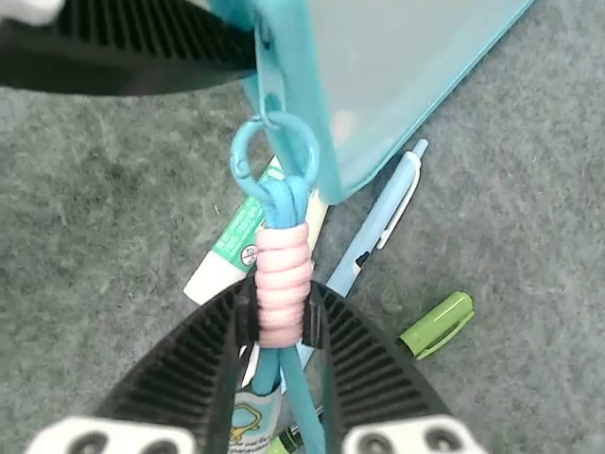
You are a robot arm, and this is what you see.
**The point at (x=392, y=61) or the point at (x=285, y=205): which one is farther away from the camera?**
point at (x=392, y=61)

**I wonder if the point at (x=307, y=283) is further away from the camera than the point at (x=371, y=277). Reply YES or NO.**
NO.

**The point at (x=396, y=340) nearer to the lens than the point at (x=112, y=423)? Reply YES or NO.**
NO.

